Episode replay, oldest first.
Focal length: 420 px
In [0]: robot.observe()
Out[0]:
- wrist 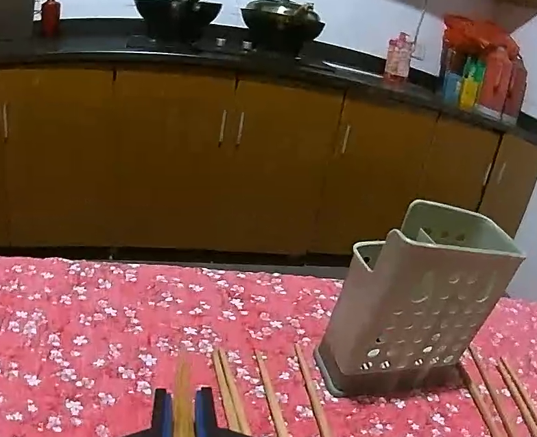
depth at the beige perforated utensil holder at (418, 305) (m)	0.27
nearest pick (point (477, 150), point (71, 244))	point (71, 244)
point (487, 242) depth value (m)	0.32
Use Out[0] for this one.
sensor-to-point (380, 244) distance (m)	0.31
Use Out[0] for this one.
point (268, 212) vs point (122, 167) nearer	point (122, 167)
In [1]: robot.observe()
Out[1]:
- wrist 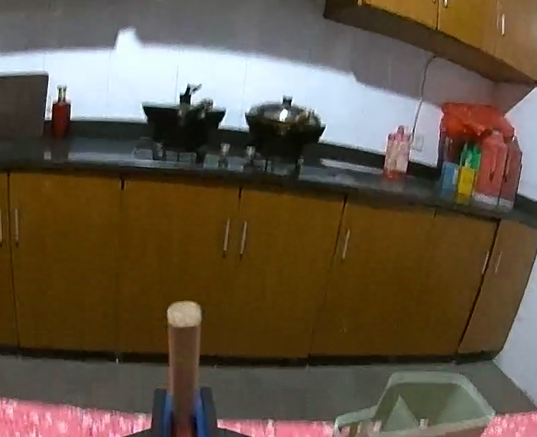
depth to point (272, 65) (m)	1.84
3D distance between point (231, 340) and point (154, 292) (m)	0.35
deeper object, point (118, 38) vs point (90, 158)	point (118, 38)
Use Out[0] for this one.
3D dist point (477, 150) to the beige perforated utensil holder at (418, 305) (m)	1.62
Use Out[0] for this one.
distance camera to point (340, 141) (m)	1.48
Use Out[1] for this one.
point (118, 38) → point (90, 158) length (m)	0.71
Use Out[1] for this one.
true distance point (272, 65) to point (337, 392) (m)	1.41
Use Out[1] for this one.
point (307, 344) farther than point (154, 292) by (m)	0.23
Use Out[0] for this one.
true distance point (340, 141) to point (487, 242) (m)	1.19
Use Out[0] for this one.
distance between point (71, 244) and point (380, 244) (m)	1.34
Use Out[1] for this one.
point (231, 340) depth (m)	1.52
